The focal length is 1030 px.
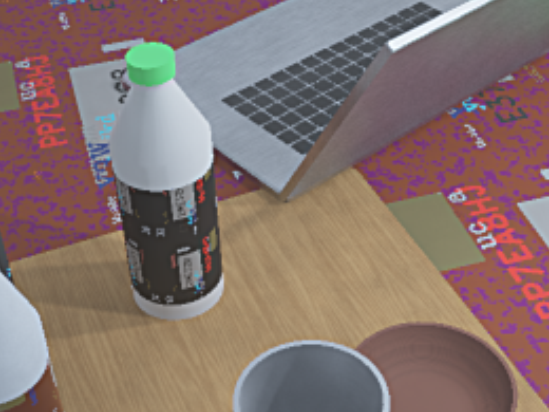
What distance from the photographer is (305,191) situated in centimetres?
84.5

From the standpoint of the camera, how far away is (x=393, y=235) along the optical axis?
0.81m

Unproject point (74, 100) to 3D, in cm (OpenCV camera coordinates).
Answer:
(-18.8, -9.9, 96.5)

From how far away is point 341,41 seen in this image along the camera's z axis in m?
1.01

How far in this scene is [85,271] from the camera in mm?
787

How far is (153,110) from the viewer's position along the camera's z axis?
646 mm

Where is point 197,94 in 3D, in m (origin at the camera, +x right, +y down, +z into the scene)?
(-0.071, -0.103, 0.945)

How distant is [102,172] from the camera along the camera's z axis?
0.88 metres

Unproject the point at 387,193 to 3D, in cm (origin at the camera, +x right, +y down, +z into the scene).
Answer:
(9.3, -1.1, 84.9)

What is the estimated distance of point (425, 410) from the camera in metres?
0.67

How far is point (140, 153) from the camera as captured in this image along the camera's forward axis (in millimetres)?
653

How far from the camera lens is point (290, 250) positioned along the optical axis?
0.80 metres
